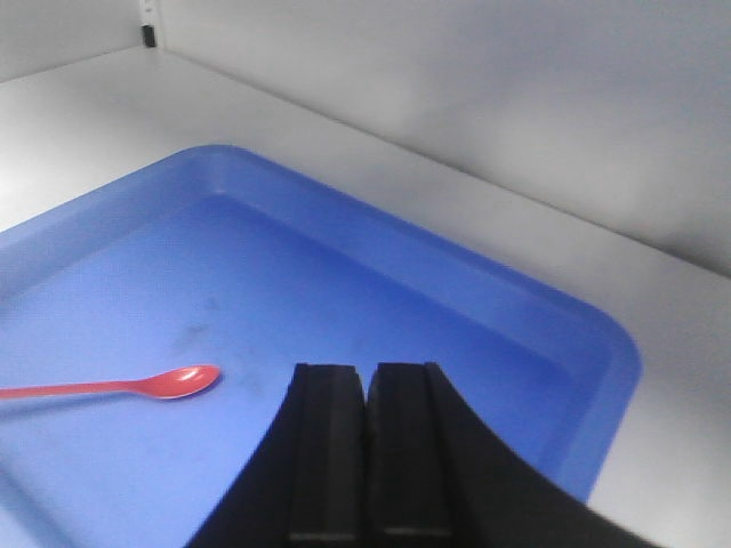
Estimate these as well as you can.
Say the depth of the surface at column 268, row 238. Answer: 37.6 cm
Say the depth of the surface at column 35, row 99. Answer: 52.2 cm
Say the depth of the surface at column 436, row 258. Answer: 33.6 cm
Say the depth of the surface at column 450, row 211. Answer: 42.5 cm
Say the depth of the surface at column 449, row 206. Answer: 43.2 cm
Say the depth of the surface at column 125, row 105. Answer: 52.6 cm
